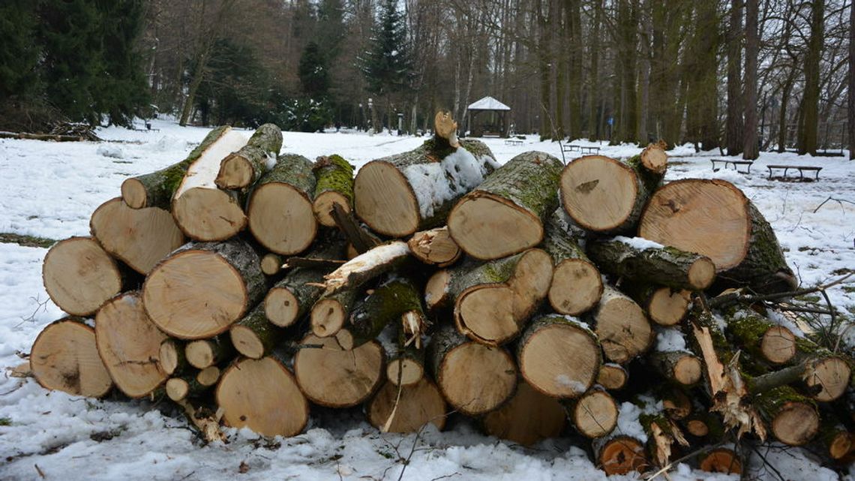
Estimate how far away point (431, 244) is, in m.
3.102
